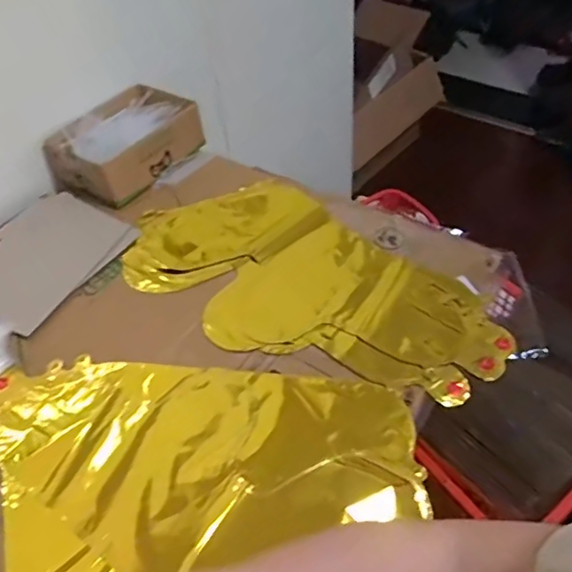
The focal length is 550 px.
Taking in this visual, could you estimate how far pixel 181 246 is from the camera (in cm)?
69.1

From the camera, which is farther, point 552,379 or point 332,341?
point 552,379

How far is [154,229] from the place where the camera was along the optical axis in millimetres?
717

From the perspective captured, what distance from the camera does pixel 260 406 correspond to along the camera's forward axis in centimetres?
53.3

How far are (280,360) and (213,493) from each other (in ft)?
0.485

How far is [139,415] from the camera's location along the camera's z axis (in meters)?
0.538

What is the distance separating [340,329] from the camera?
0.590 m

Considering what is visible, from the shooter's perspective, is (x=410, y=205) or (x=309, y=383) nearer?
(x=309, y=383)

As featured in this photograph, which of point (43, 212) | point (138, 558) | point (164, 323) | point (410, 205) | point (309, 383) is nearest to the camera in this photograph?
point (138, 558)

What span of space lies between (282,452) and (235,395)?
0.073 m

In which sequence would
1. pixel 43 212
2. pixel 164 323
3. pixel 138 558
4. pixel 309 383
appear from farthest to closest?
pixel 43 212, pixel 164 323, pixel 309 383, pixel 138 558

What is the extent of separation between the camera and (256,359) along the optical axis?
0.573 metres

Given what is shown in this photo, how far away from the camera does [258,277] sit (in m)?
0.640

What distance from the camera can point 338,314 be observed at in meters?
0.603

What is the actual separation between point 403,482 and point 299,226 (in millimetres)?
333

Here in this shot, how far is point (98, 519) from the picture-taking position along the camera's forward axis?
0.472 m

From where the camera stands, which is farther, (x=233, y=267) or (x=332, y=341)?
(x=233, y=267)

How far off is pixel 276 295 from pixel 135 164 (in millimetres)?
295

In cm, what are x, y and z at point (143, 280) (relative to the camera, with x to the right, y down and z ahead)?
(-17.1, -0.7, 66.4)

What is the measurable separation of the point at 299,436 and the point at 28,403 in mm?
272

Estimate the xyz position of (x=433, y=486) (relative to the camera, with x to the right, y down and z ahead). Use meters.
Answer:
(0.203, 0.277, 0.762)

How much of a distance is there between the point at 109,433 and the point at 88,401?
1.64 inches

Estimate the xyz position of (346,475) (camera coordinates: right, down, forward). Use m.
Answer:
(0.053, 0.165, 0.483)
